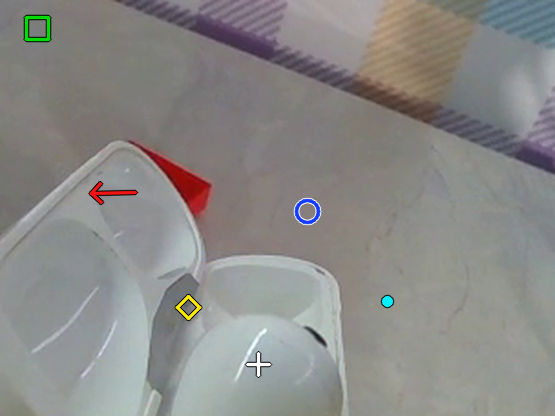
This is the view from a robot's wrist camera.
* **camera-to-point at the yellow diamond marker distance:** 86 millimeters
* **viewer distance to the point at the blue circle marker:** 488 millimeters
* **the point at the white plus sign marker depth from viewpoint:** 61 millimeters
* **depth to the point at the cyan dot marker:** 434 millimeters
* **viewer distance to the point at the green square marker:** 592 millimeters
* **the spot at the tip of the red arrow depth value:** 81 millimeters
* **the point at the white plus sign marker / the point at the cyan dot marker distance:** 381 millimeters
